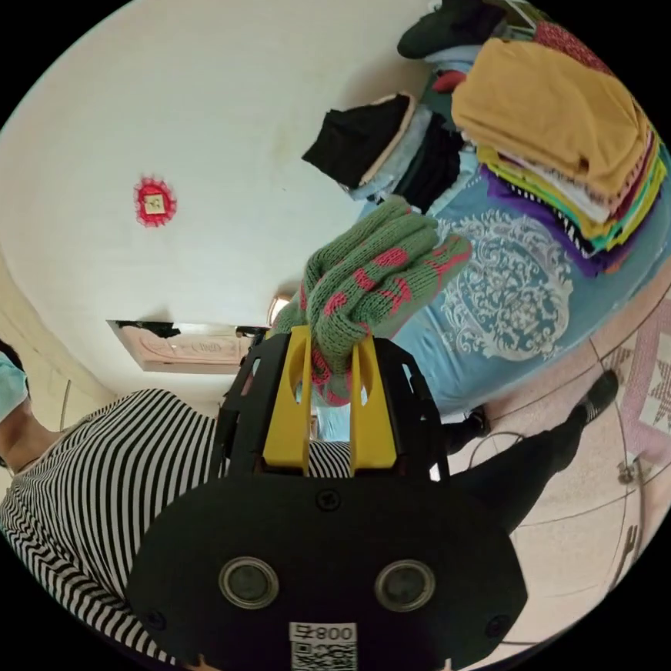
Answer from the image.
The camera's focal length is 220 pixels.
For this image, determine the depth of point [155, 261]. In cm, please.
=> 114 cm
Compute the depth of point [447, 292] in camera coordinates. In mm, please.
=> 678 mm
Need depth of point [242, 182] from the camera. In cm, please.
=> 92 cm
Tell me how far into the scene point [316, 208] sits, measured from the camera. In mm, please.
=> 1161 mm
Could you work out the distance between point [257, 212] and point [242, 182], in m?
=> 0.21 m
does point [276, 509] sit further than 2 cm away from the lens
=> yes
